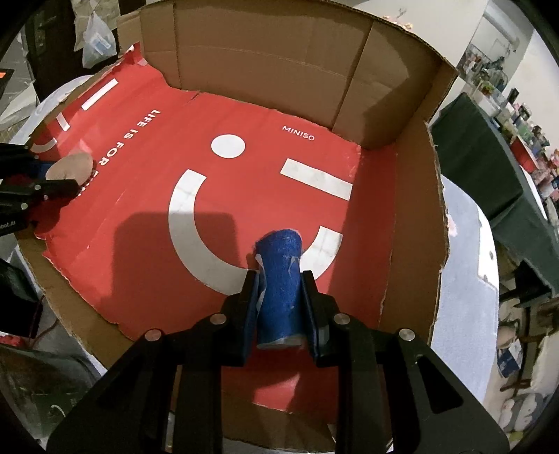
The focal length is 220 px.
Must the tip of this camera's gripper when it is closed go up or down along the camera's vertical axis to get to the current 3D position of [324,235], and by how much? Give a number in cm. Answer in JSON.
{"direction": "up", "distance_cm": 2.7}

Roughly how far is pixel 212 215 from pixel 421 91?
21.1 centimetres

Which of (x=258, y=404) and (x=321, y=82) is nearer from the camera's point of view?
(x=258, y=404)

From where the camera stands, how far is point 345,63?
0.490ft

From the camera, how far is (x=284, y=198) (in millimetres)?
171

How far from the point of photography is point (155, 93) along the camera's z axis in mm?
216

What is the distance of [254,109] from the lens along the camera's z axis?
8.64 inches

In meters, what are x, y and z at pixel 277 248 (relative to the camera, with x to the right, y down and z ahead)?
(0.000, 0.015, 0.121)

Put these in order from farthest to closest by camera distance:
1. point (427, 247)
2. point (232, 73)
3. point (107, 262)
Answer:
point (232, 73)
point (107, 262)
point (427, 247)

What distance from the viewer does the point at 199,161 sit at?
0.573 feet

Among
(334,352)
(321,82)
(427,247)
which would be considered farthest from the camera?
(321,82)

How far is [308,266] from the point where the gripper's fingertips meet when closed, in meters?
0.027

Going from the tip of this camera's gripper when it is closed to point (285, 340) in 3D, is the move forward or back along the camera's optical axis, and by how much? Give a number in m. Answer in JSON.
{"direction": "back", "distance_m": 0.049}

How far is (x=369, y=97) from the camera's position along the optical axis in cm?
16.6

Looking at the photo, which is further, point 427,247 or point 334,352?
point 427,247

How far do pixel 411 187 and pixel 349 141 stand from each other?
10.6 cm

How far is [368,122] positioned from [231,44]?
16.7 cm

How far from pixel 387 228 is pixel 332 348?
0.109 metres

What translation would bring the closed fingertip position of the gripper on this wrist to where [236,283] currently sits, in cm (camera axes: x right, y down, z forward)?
(-2.8, 0.3, 0.4)

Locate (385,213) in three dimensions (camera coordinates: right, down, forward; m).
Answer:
(0.084, -0.008, 0.154)

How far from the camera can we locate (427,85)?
0.127 meters

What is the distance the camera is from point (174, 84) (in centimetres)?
22.8

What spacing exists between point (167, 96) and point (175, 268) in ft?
0.746

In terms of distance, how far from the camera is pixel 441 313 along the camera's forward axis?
0.142m

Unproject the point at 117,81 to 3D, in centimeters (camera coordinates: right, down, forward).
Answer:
(-20.8, -18.3, 17.5)

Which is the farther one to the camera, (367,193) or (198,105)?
(198,105)

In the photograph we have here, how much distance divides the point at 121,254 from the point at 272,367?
12.9 centimetres
